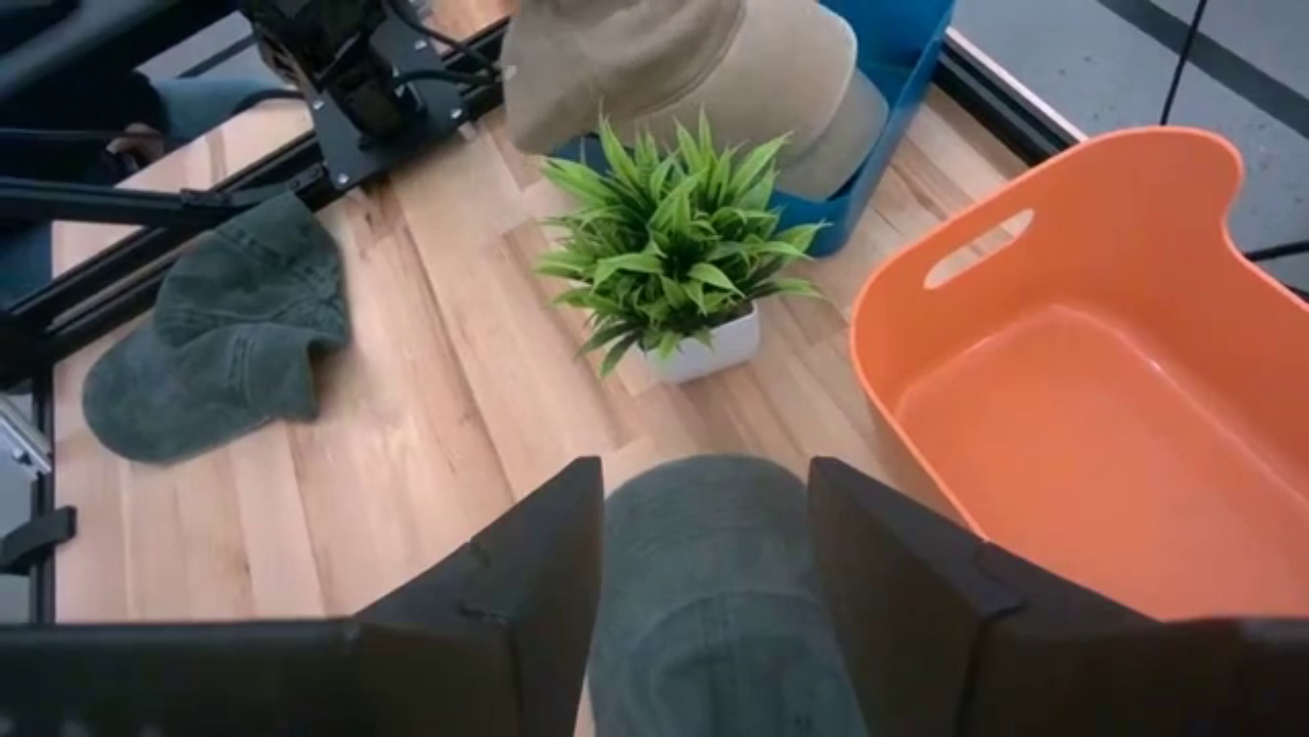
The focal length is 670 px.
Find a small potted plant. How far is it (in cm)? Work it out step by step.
Position in the image: (665, 244)
Edges: (553, 277), (773, 182)
Span in pixels = √((773 − 553)² + (277 − 182)²) = 240 px
Real span ≈ 11.3 cm
Distance from the camera = focal length × real span ÷ span in pixels = 670 × 11.3 ÷ 240 = 31.5 cm
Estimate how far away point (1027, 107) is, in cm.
42.4
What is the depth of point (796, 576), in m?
0.328
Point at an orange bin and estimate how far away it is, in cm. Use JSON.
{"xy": [1146, 410], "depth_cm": 34.6}
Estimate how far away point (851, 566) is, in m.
0.089
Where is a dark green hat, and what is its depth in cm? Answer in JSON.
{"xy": [704, 594], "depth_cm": 32.4}
